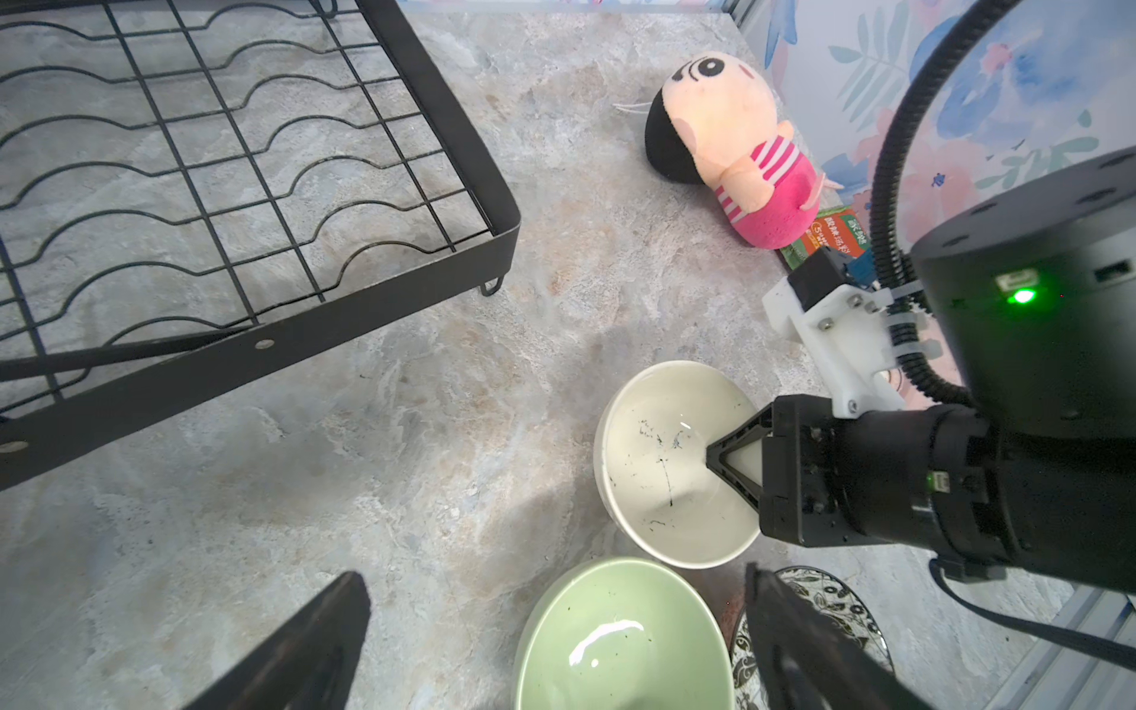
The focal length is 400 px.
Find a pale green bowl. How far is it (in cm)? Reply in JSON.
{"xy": [614, 640], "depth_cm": 24.6}
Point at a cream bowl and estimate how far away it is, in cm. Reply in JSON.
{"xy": [660, 461], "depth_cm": 29.0}
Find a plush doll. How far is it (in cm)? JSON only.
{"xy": [725, 152], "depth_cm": 33.5}
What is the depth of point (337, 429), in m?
0.248
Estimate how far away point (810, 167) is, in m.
0.352
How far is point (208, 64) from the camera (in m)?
0.290
